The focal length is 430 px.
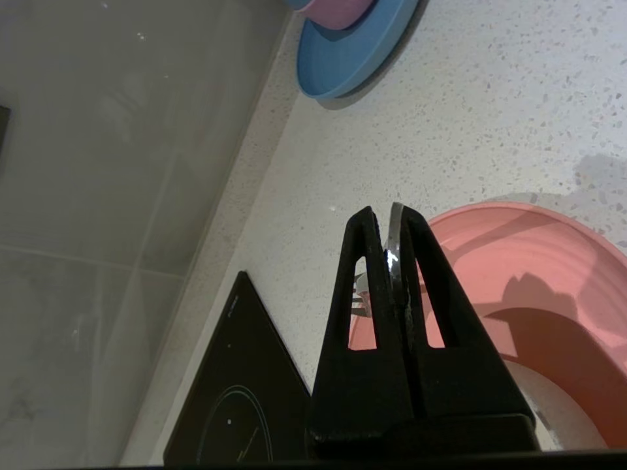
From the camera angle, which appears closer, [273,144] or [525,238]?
[525,238]

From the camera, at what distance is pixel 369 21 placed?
1.310ft

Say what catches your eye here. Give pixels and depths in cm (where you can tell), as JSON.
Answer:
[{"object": "worktop", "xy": [521, 98], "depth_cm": 24.4}, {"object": "plate", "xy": [586, 313], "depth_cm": 17.4}, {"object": "spoon", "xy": [396, 245]}]

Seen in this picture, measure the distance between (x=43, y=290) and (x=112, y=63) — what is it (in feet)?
0.91

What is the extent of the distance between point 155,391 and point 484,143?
590mm

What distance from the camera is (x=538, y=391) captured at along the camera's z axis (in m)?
0.18

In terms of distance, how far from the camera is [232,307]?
530 millimetres

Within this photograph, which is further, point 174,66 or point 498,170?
point 174,66

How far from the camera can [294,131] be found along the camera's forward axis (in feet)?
1.66

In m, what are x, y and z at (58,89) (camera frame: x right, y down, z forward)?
(-0.256, -0.147, 0.451)

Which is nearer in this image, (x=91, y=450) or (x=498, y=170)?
(x=498, y=170)

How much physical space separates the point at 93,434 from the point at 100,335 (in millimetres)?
174

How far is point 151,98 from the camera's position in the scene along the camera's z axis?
48.7cm

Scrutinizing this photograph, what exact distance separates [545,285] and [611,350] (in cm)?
4.0

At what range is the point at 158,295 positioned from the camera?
590mm

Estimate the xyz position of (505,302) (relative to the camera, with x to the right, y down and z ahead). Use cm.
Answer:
(9.8, 3.5, 21.0)

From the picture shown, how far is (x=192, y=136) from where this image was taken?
1.707 ft

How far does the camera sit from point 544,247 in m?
0.20
